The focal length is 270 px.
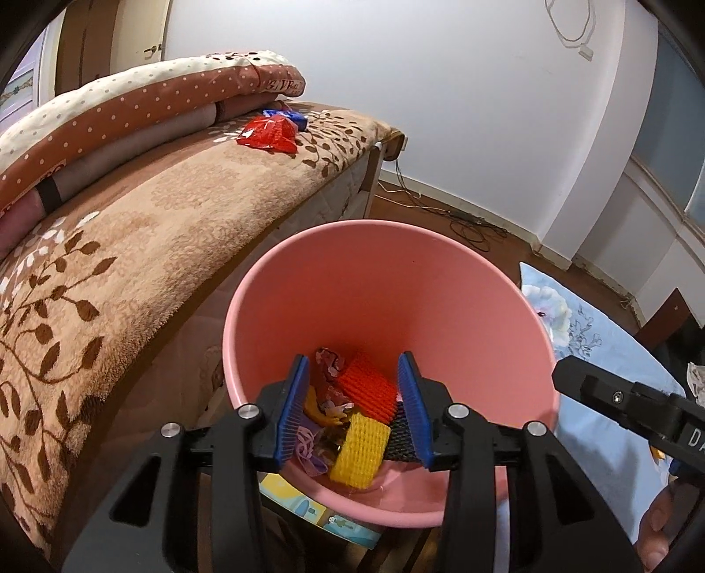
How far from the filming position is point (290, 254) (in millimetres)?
190

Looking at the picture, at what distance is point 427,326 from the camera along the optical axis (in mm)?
275

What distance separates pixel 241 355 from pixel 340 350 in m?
0.188

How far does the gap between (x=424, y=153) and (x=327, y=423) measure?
1.534 m

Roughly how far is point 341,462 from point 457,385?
0.143 meters

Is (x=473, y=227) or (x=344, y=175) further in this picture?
(x=473, y=227)

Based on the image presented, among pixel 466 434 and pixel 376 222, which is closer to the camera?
pixel 466 434

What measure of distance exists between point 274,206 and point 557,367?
302 millimetres

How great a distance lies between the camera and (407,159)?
1456 millimetres

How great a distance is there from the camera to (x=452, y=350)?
0.260 meters

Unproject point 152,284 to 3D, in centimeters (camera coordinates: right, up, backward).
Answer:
(-15.6, 0.5, -16.9)

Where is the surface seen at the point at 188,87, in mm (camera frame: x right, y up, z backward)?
(-257, 316, -273)

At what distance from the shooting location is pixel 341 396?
28.3cm

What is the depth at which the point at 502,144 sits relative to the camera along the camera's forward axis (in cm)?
119.0

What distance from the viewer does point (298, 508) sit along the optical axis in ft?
0.781

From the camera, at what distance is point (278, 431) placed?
73 millimetres

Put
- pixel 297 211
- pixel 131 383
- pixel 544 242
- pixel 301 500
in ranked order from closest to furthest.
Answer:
pixel 131 383 < pixel 301 500 < pixel 297 211 < pixel 544 242
